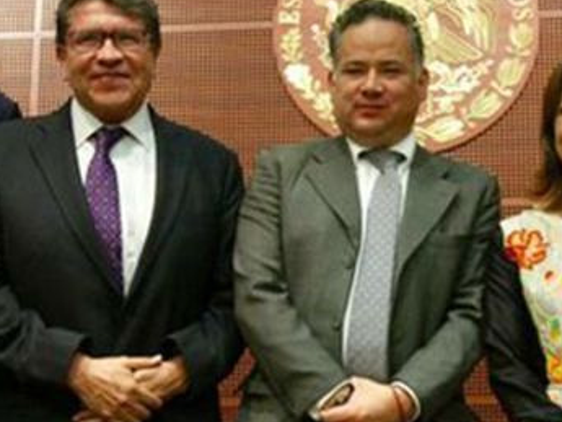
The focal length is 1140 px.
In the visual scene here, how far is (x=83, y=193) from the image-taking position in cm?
211

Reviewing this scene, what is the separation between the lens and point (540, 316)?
1.99m

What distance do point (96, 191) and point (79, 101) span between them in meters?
0.20

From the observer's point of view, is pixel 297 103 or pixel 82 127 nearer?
pixel 82 127

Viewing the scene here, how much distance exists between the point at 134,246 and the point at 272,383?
364mm

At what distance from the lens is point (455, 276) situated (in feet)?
6.71

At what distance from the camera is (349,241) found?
203cm

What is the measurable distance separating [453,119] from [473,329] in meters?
2.00

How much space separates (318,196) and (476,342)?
0.39m

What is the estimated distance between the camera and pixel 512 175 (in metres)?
3.89

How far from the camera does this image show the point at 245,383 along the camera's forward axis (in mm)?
2082

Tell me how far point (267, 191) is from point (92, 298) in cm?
37

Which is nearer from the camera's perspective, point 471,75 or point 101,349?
point 101,349

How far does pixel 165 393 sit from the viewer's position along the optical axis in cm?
197

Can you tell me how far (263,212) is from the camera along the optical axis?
2.11 meters

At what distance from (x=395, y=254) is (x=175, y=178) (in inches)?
17.3

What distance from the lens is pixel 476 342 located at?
1.99 m

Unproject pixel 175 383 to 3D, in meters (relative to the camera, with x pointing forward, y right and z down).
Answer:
(1.98, -0.18, 0.30)

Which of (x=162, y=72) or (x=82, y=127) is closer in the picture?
(x=82, y=127)

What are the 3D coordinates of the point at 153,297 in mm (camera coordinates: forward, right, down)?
(2044, -222, 153)

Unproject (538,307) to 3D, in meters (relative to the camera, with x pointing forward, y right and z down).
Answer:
(1.99, 0.46, 0.17)
